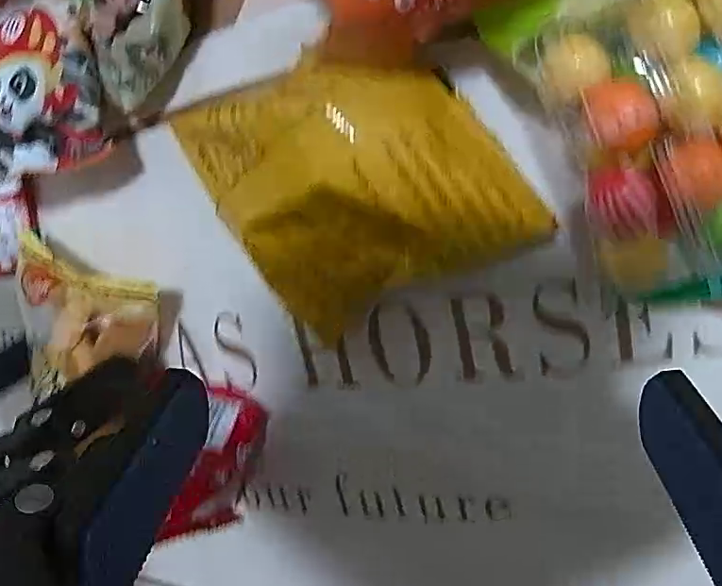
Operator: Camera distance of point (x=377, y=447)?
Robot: 207mm
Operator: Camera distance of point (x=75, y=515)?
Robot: 72mm
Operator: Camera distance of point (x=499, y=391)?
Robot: 184mm
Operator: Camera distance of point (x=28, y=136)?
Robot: 199mm
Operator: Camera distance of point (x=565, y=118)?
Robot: 136mm
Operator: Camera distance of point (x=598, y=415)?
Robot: 173mm
